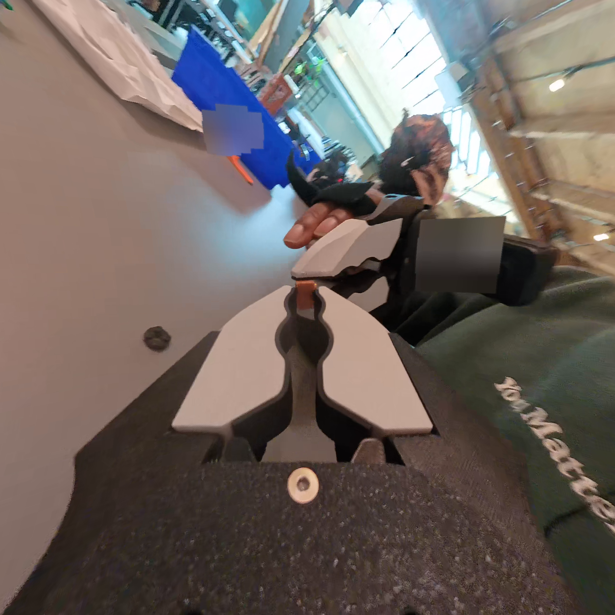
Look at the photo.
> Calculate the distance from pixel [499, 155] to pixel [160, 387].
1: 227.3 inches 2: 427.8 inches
1
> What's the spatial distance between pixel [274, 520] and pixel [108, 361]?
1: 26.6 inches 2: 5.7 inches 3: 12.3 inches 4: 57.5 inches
2
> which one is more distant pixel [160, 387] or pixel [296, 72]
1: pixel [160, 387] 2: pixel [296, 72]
2
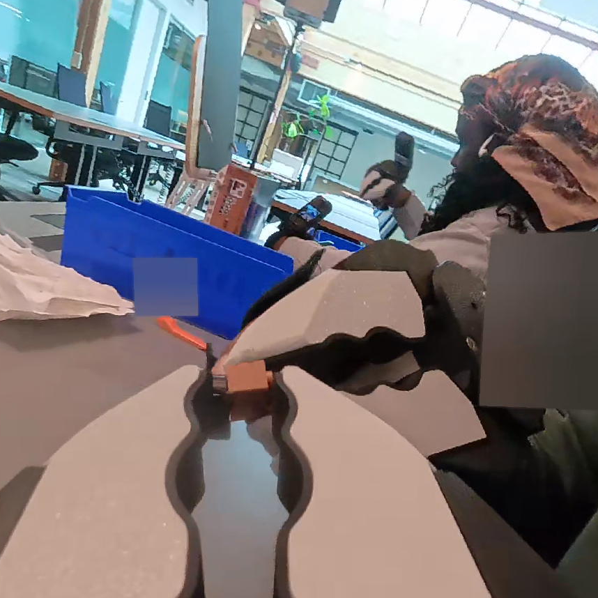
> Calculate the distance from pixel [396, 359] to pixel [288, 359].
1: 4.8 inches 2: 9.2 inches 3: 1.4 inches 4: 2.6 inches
4
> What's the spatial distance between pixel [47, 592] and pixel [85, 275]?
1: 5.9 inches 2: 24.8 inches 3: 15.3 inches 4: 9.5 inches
2
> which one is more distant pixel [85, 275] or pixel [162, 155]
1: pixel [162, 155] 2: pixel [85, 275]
1
